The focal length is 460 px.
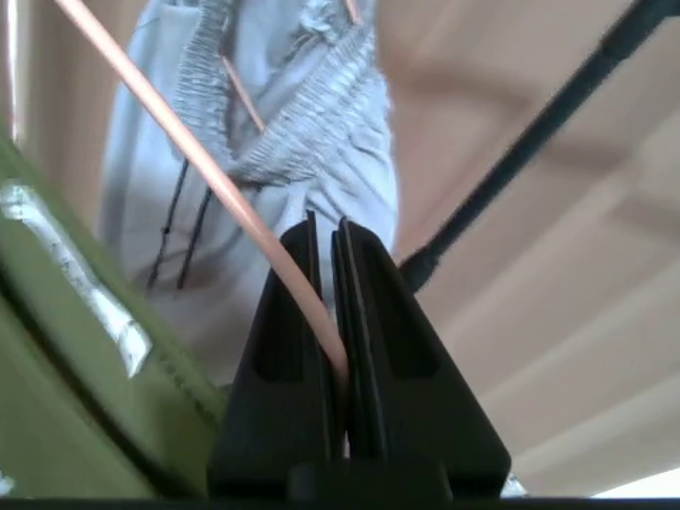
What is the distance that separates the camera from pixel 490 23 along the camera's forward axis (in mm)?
525

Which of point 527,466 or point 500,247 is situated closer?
point 500,247

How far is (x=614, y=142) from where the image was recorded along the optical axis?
588 millimetres

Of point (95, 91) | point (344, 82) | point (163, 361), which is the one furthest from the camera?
point (95, 91)

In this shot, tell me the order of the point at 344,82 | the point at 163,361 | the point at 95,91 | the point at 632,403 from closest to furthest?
the point at 163,361
the point at 344,82
the point at 95,91
the point at 632,403

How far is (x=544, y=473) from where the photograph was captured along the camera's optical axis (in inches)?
43.33

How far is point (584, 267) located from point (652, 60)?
30.8cm

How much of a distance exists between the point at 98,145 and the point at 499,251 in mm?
655

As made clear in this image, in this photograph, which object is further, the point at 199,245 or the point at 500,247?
the point at 500,247

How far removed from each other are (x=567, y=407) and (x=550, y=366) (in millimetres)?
129

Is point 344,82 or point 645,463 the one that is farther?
point 645,463

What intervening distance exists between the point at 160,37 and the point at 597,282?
698 mm

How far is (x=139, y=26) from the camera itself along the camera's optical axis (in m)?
0.529

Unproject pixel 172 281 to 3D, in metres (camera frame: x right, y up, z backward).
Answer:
(-0.164, -0.026, -0.439)

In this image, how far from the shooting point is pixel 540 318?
0.812 metres

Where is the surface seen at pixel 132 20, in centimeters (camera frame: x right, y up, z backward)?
(-27.5, 31.1, -58.8)

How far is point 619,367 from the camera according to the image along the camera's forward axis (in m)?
0.868

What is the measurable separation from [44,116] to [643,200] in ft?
2.805

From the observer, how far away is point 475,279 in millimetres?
765

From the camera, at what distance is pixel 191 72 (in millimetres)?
368

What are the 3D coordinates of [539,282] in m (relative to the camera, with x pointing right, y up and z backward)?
(0.309, -0.044, -0.756)

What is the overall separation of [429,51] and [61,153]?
0.588 metres

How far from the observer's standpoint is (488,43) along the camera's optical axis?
53.7cm
